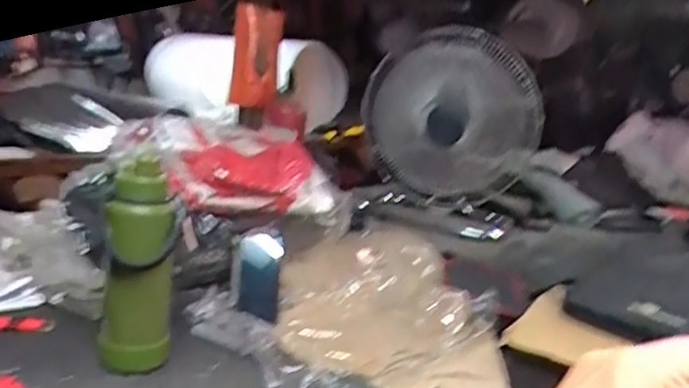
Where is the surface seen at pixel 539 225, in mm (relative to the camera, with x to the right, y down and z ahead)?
(601, 97, 1837)

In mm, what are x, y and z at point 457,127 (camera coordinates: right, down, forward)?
(325, -190, 1703)

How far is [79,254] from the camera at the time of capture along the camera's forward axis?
45.21 inches

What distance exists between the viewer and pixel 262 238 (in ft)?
3.657

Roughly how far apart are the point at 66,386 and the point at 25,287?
0.339 meters

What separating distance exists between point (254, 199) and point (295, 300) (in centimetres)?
23.3

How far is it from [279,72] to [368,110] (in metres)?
0.444

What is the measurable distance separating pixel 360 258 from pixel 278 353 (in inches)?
19.99

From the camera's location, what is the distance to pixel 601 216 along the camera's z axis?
2072mm

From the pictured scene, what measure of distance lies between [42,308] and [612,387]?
1.040m

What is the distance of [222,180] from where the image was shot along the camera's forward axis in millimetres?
1172

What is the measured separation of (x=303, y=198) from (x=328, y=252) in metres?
0.138

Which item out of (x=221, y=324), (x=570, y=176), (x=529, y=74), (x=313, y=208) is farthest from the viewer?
(x=570, y=176)

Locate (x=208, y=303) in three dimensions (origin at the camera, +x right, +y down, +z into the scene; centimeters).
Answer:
(-23.5, 18.8, 102.3)

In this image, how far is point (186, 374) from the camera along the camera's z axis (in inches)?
32.65

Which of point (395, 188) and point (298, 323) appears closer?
point (298, 323)

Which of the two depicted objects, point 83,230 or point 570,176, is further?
point 570,176

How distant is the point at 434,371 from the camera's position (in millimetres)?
970

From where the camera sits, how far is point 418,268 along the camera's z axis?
1.388 m

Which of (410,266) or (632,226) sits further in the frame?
(632,226)

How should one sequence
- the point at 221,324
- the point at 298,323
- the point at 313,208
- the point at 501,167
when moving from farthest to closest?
the point at 501,167 > the point at 313,208 > the point at 298,323 > the point at 221,324

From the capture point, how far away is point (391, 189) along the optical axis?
2.025 m

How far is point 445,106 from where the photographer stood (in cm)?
168.2
